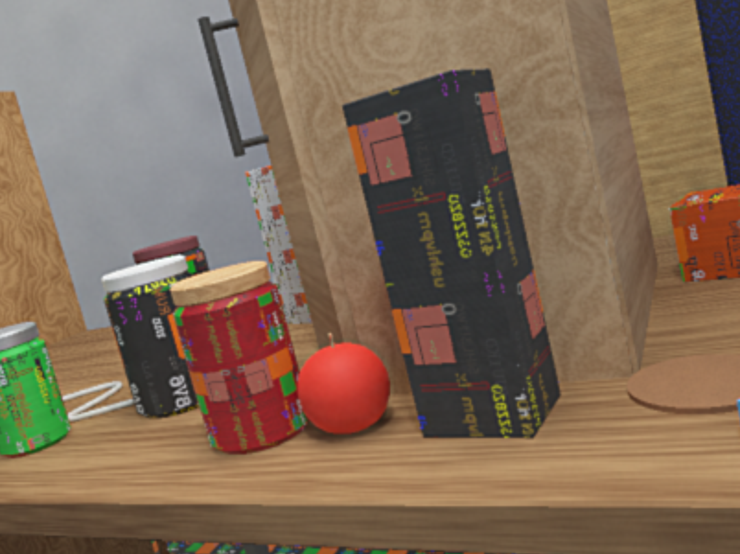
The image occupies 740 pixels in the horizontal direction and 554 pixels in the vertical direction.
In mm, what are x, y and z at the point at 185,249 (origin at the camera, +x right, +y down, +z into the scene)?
(-214, -32, 796)

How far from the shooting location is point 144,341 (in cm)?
61.9

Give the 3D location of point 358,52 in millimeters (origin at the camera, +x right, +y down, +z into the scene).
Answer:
(-9, -160, 500)

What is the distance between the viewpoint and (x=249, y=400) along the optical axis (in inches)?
19.26

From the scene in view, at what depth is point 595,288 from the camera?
0.477 metres

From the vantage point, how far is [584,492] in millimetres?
353

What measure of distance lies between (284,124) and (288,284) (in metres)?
0.380

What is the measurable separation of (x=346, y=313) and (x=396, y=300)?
121 mm

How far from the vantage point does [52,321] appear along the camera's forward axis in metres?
1.283

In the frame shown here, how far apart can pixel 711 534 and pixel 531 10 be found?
312mm

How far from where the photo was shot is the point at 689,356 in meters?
0.496

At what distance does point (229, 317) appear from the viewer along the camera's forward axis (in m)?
0.480

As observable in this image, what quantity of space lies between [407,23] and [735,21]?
2452 mm

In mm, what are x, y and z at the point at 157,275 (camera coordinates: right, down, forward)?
(-192, -2, 619)

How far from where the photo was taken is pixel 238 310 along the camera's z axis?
48.2 cm

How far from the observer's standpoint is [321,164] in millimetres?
532

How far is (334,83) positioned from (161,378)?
305 millimetres
